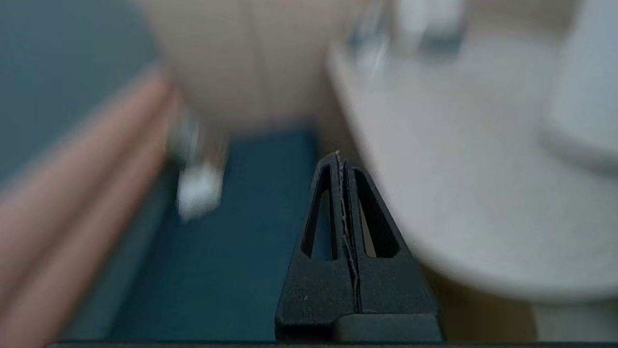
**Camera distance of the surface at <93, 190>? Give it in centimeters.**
It's about 67.9 cm away.

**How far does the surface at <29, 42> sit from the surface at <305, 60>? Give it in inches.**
Approximately 36.9 in.

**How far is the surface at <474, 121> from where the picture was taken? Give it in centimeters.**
Around 58.8 cm.

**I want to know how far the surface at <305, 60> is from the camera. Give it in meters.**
Maybe 1.369 m.

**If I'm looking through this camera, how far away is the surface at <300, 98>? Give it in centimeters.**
Its depth is about 146.1 cm.

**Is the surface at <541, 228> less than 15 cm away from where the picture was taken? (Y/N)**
N

